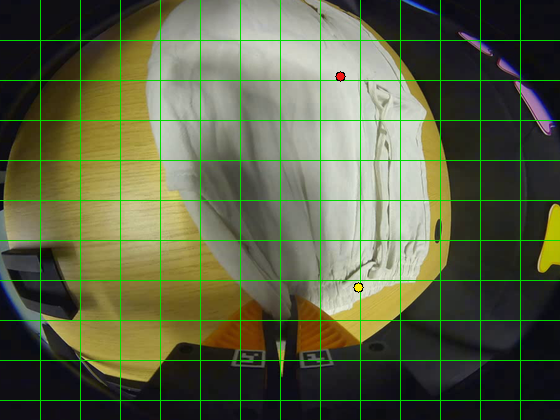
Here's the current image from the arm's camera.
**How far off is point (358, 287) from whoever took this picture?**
Approximately 169 mm.

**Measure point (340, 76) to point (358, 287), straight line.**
Approximately 252 mm.

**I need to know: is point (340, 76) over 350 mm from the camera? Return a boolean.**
False

